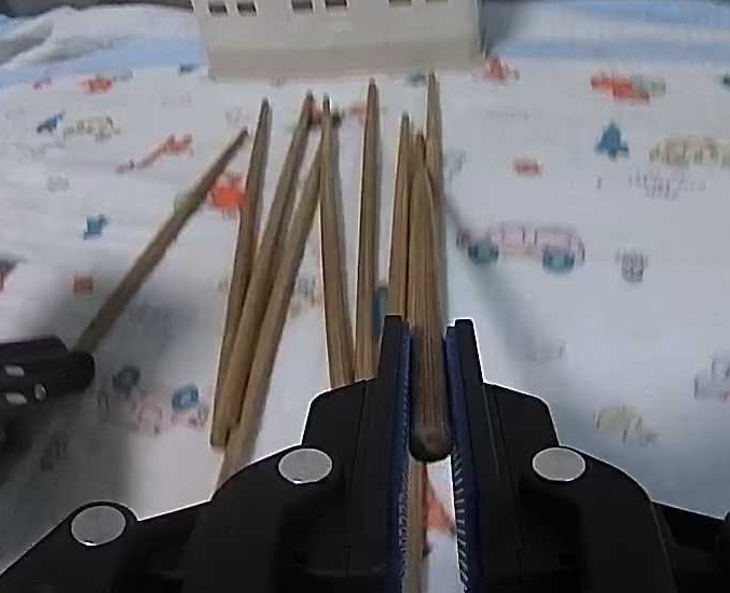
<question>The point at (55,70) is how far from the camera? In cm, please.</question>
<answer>50.5 cm</answer>
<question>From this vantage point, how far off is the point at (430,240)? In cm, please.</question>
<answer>29.0 cm</answer>
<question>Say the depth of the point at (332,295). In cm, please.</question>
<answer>27.4 cm</answer>
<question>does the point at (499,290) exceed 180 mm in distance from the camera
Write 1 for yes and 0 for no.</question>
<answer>1</answer>
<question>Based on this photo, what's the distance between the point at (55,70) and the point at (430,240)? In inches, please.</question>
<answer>15.8 in</answer>
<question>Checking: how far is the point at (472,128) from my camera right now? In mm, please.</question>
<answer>352 mm</answer>
